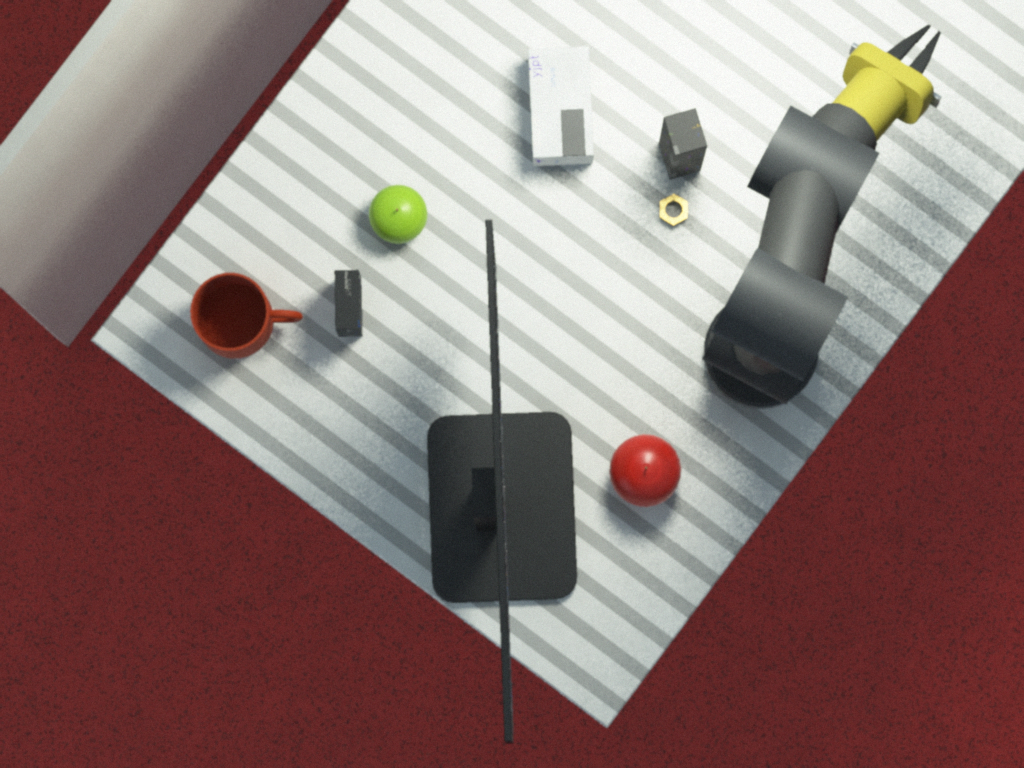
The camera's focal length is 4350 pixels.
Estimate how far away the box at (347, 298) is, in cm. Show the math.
Real size ≈ 7.7 cm
Edges: (347, 270), (349, 336)
Apparent size = √((349 − 347)² + (336 − 270)²) = 66 px
Depth = focal length × real size / apparent size = 4350 × 7.7 / 66 = 507.5 cm
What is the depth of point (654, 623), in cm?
508.5
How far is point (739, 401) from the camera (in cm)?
507.6
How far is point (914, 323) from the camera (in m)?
6.01
